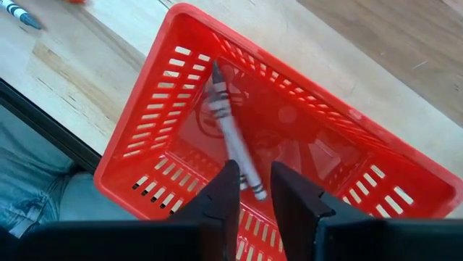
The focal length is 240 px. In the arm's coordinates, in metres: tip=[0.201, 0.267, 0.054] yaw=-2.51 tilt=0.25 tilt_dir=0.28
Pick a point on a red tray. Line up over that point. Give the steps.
Red tray: pixel (156, 127)
Going straight down, the gripper lands at: (271, 134)
Gap right in the picture ≈ -0.070 m
Gap up in the picture ≈ 0.008 m
Picture right, in the arm's axes = (cos(yaw), sin(yaw)) = (cos(-2.51), sin(-2.51)) = (-0.807, -0.590)
Picture up, in the arm's axes = (-sin(yaw), cos(yaw)) = (0.590, -0.807)
Move = gap right * picture right + gap up * picture up = -0.070 * (-0.807, -0.590) + 0.008 * (0.590, -0.807) = (0.061, 0.035) m
Goal = tip + move = (0.201, 0.267) + (0.061, 0.035) = (0.262, 0.302) m
Length of the move = sqrt(0.061^2 + 0.035^2) = 0.070 m
Lined up to begin with (within 0.02 m)? 0.070 >= 0.02, so no
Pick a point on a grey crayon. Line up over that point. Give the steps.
Grey crayon: pixel (231, 134)
Going straight down, the gripper lands at: (271, 134)
Gap right in the picture ≈ -0.026 m
Gap up in the picture ≈ -0.001 m
Picture right, in the arm's axes = (cos(yaw), sin(yaw)) = (cos(-2.51), sin(-2.51)) = (-0.807, -0.590)
Picture up, in the arm's axes = (-sin(yaw), cos(yaw)) = (0.590, -0.807)
Move = gap right * picture right + gap up * picture up = -0.026 * (-0.807, -0.590) + (-0.001) * (0.590, -0.807) = (0.020, 0.016) m
Goal = tip + move = (0.201, 0.267) + (0.020, 0.016) = (0.221, 0.283) m
Length of the move = sqrt(0.020^2 + 0.016^2) = 0.026 m
Lined up to begin with (within 0.02 m)? 0.026 >= 0.02, so no
